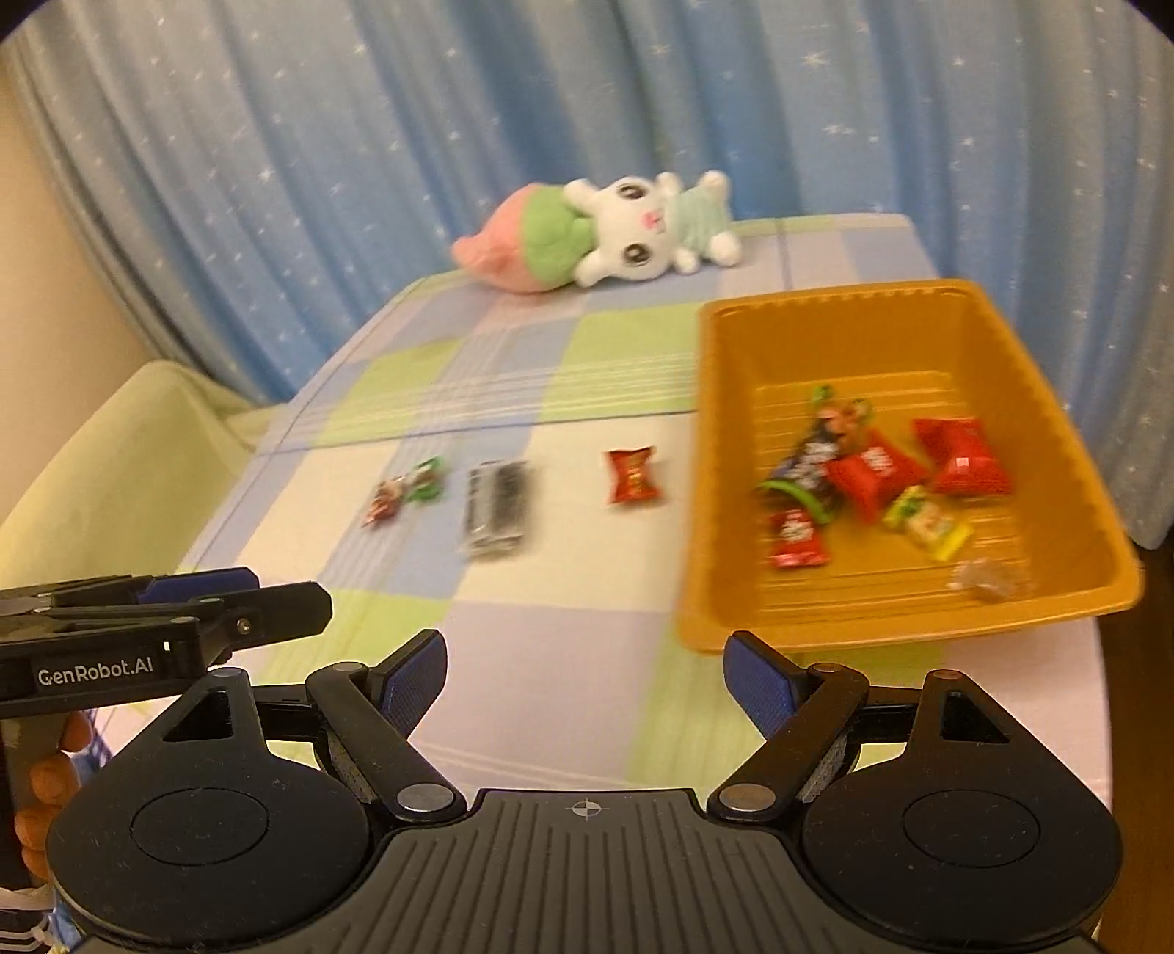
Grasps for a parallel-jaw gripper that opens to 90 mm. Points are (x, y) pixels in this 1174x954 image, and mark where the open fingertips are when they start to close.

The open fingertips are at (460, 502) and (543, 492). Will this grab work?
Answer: Yes

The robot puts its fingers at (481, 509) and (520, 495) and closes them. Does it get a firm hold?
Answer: No

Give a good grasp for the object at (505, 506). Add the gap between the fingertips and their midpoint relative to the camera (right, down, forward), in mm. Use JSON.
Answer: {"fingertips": [[456, 517], [548, 487]], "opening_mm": 74, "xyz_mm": [-60, -4, 400]}

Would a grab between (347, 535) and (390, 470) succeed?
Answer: No

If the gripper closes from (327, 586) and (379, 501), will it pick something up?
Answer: No

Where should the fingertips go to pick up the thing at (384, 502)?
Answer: [[369, 537], [411, 470]]

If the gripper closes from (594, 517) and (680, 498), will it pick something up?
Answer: No

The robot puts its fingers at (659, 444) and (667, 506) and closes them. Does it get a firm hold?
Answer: No

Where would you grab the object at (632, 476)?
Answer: [[600, 488], [668, 472]]

